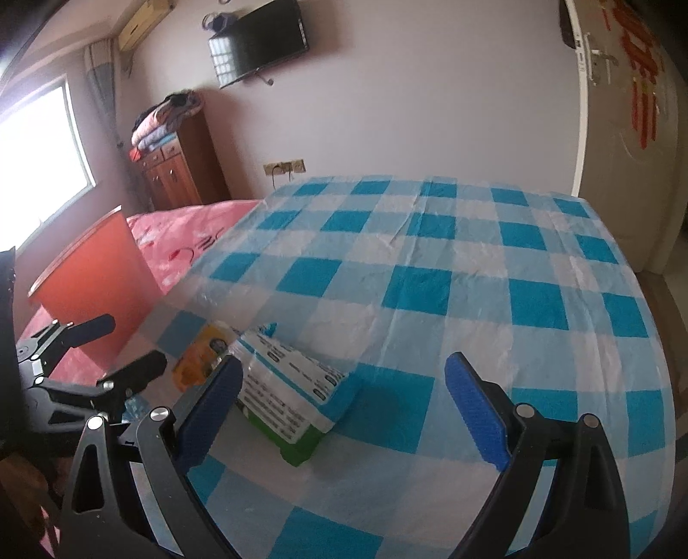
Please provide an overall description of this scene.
The photo shows a domestic room in which a table with a checked covering stands in front of a robotic gripper. Packaged items lie near the gripper's fingers, and a bright window is visible on the left. In the background are a wall-mounted screen, a brown cabinet with folded fabrics on top, and a door with a red hanging decoration.
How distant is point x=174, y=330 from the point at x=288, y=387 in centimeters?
About 18.5 centimeters apart.
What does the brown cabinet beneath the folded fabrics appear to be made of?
It appears to be wood.
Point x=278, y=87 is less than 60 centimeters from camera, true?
No.
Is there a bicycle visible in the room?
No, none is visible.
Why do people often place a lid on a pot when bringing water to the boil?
A lid retains heat and steam, so the water boils sooner and less energy is used.
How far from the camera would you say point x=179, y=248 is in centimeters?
It's roughly 65.1 centimeters from the lens.
